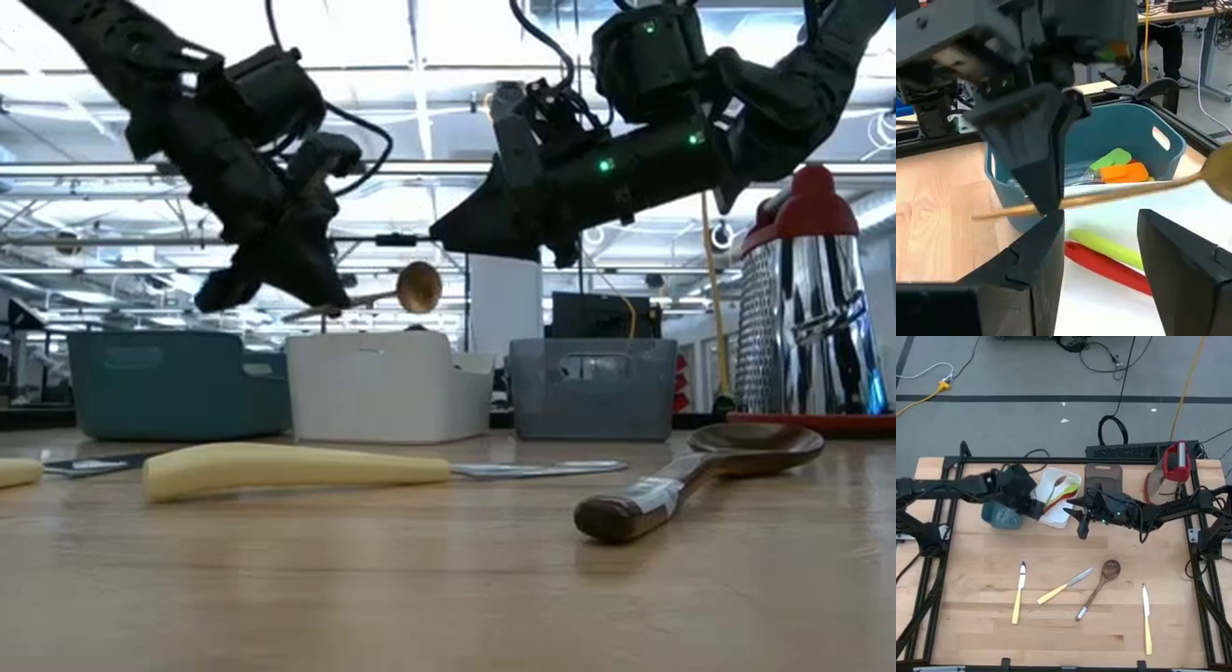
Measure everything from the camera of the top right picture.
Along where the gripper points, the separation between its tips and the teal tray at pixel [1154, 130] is 27.5 cm.
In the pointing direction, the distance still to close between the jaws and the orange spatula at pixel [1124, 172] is 24.2 cm.
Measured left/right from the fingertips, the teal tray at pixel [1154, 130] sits 9.3 cm to the right.
